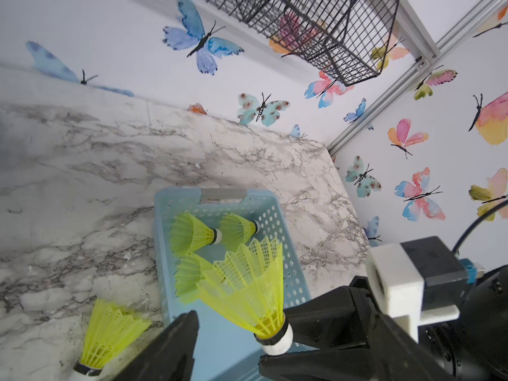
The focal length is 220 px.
### How far off are the gripper fingertips from the light blue storage box near (x=228, y=352)?
The fingertips are 0.302 meters from the light blue storage box near (x=228, y=352).

### How far off are the gripper fingertips from the shuttlecock near (x=116, y=326)?
The fingertips are 0.245 meters from the shuttlecock near (x=116, y=326).

